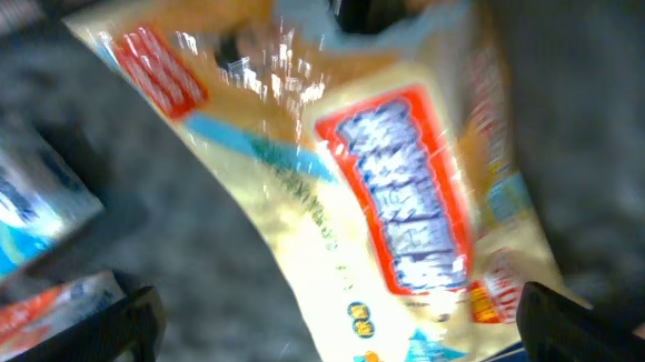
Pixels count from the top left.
Operator: Give the up/down error between the gripper's forward axis and the yellow snack packet, measured in the wrist camera view. Measure in millimetres.
Robot: up: 31
Operator: Along the approach direction, how far is the yellow snack packet past the fingertips in millimetres?
Robot: 88
Operator: Identify whether the yellow snack packet is left or right of the gripper in the image.
Robot: left
